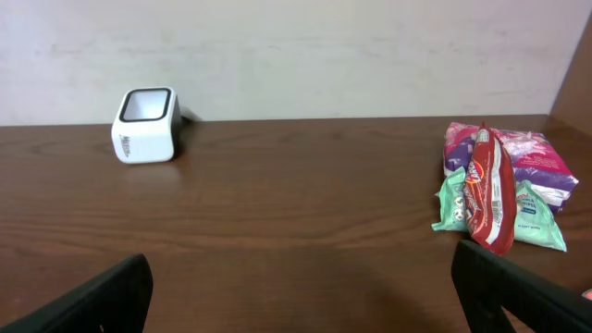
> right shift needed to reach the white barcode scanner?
No.
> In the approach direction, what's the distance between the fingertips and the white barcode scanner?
35.6 cm in the pointing direction.
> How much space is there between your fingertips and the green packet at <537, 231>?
The fingertips are 32.9 cm from the green packet at <537, 231>.
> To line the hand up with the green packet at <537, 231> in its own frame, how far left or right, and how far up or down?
The sideways and vertical offset from the gripper's axis to the green packet at <537, 231> is 25.0 cm to the right and 11.7 cm down.
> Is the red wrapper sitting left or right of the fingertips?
The red wrapper? right.
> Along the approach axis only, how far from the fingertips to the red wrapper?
Close to 19.9 cm.
